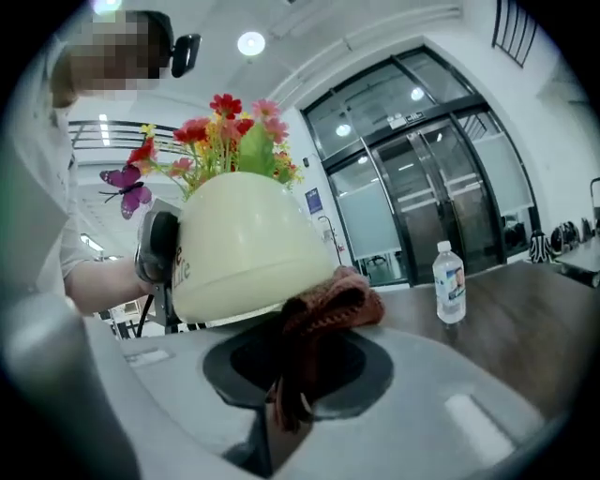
Checking the spot at (x=356, y=218) against the spot at (x=408, y=247), the one with less depth is the spot at (x=408, y=247).
Looking through the camera, the spot at (x=343, y=128) is about 2.4 m away.
The range from the camera to the spot at (x=404, y=151) is 1.8 m.
